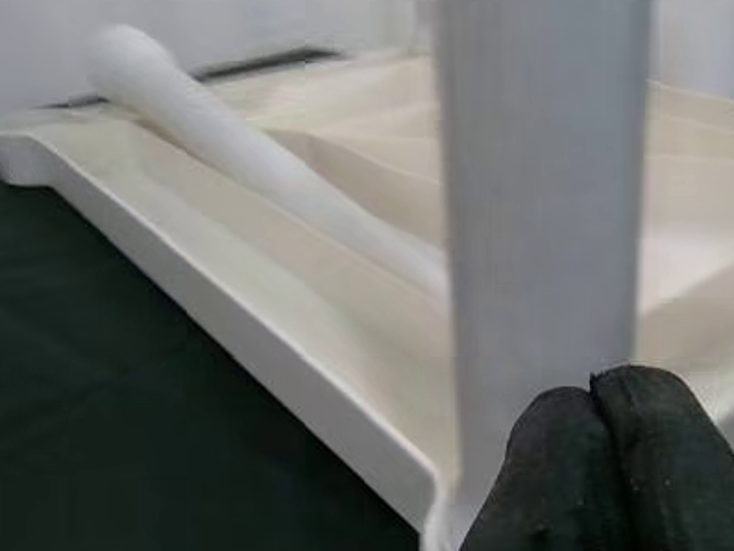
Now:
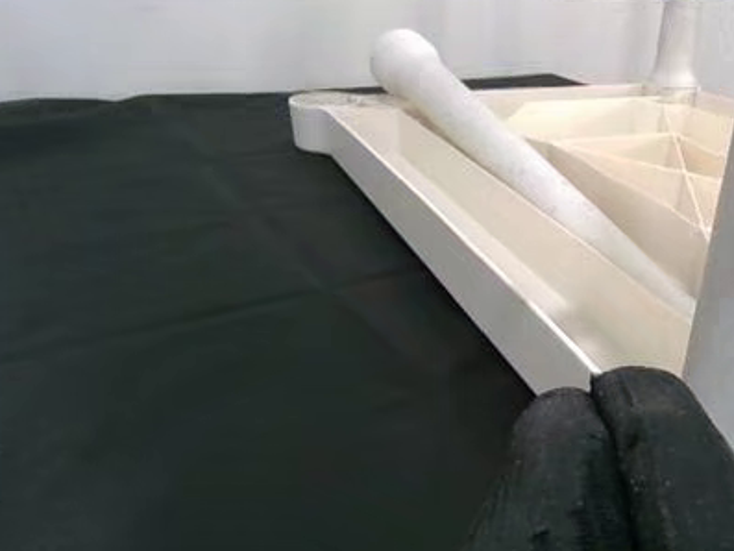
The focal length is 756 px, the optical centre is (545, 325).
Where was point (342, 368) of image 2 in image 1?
[116, 479]
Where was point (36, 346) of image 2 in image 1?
out of view
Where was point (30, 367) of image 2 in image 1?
out of view
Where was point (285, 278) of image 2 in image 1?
[20, 367]
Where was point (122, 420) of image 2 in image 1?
out of view
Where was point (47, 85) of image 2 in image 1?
out of view
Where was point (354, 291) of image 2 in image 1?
[115, 367]
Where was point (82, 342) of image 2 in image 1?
out of view
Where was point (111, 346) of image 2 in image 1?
out of view
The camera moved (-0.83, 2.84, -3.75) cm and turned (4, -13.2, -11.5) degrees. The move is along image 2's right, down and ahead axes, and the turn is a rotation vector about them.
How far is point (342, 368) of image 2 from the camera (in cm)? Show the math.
In image 1: (116, 479)
Lens distortion: small
Without the rotation = (116, 479) rotated by (-4, 13.2, 11.5) degrees = (294, 452)
Parallax in y = 452 − 368 = 84 px
Pixels from centre = 452 − 325 = 127 px
Depth = (focal length × move down − pixels from centre × move ahead) / parallax = (756 × 2.84 − 127 × (-3.75)) / 84 = (2147.04 − (-476.25)) / 84 = 2623.29 / 84 = 31.2 cm
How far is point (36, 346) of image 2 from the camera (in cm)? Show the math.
In image 1: out of view, so can't triangulate
Depth by eye ≈ 31.7 cm
